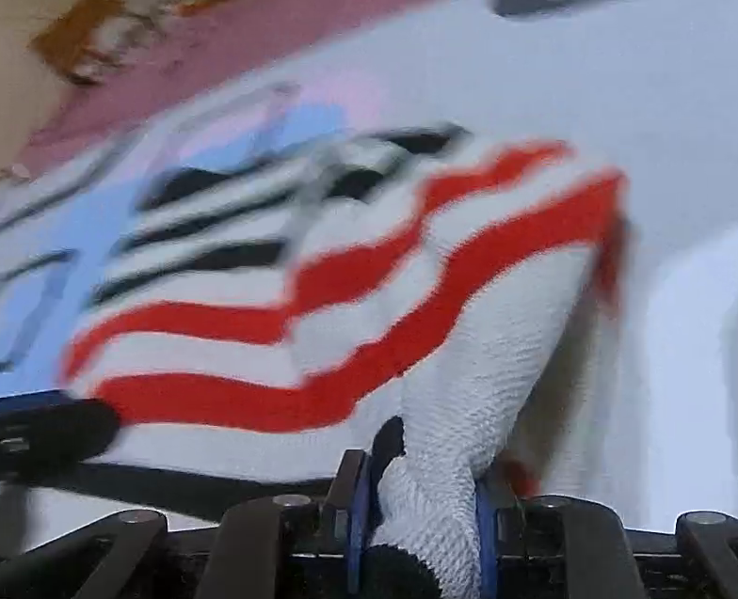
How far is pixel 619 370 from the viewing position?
0.677 feet

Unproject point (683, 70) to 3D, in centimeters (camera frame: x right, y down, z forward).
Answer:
(14.7, -10.9, 29.5)

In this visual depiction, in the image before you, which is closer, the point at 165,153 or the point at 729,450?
the point at 729,450

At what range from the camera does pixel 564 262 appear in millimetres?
165

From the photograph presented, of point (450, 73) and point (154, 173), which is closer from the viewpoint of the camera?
point (450, 73)

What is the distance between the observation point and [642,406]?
194mm

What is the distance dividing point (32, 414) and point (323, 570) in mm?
157

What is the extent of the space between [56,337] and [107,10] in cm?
197.6

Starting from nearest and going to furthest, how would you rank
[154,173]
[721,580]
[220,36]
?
1. [721,580]
2. [154,173]
3. [220,36]

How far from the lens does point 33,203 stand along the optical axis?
1.998 feet

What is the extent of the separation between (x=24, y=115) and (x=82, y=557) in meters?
2.03

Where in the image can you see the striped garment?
(346, 302)

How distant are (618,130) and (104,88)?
1.89 m

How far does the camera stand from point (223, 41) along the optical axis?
1.79m

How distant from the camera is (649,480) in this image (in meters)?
0.18

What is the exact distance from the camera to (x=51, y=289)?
1.473 feet

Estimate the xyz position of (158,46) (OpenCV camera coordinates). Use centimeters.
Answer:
(-65.0, -76.6, 198.1)

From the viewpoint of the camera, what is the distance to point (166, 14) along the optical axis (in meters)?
2.08
